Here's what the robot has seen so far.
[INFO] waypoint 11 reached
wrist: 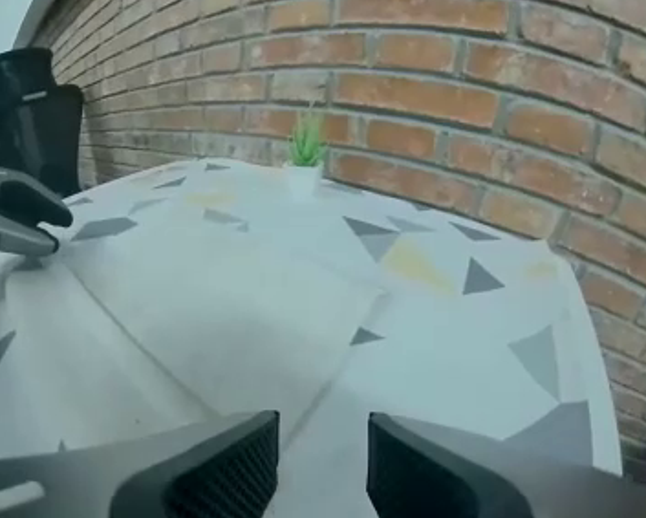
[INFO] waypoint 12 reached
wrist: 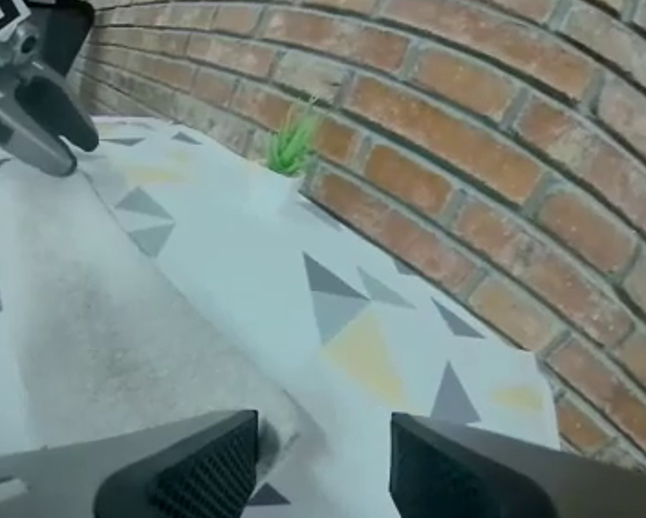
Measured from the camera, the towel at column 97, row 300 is 13.2 cm away.
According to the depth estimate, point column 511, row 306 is 26.7 cm from the camera.
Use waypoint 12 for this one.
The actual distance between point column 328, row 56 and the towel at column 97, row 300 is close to 35.4 cm.
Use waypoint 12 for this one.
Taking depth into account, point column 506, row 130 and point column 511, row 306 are 18.5 cm apart.
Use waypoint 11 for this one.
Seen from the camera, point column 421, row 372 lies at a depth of 15.9 cm.
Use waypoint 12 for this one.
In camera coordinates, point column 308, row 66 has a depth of 32.3 cm.
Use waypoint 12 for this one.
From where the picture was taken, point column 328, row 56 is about 30.5 cm away.
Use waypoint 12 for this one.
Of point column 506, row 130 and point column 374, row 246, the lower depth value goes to point column 506, row 130.
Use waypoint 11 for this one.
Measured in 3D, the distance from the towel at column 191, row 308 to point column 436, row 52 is 40.3 cm.
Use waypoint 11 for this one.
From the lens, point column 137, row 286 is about 21.6 cm away.
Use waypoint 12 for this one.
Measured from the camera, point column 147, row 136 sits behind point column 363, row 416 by 25.0 cm.
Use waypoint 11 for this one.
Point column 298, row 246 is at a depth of 28.8 cm.
